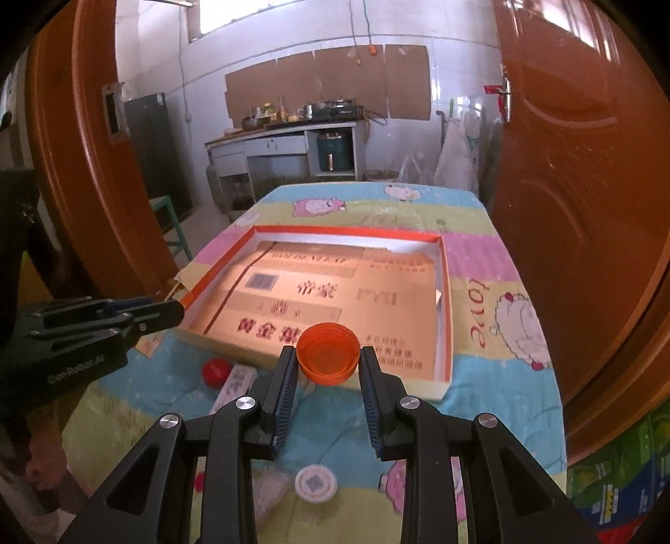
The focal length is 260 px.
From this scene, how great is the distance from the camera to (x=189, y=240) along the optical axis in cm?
199.8

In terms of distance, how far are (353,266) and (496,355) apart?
0.691 ft

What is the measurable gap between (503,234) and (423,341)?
866mm

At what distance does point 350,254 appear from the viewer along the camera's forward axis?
1.210 feet

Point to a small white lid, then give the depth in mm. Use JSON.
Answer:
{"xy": [315, 483], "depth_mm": 142}

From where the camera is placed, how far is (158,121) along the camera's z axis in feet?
5.911

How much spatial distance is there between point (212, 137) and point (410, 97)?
192.8 centimetres

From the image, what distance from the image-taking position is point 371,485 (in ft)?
0.478

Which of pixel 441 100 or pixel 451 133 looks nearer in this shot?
pixel 451 133

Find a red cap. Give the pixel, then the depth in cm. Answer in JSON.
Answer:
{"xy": [217, 373], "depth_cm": 22.5}

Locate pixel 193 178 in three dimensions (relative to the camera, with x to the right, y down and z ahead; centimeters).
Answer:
(-157.1, -124.2, 247.3)

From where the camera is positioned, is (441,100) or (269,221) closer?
(269,221)

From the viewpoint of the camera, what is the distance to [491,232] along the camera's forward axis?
0.402 meters

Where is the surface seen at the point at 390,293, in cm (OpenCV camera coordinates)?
(6.9, 0.8, 29.3)

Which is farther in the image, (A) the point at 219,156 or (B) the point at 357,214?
(A) the point at 219,156

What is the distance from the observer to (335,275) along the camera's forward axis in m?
0.330

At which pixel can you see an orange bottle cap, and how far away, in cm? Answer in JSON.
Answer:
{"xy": [328, 354], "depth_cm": 12.1}

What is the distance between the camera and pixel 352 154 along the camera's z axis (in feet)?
5.321

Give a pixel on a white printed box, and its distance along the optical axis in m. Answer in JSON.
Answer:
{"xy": [237, 387], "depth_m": 0.213}

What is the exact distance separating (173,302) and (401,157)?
6.827 ft

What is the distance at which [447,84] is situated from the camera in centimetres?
138.3
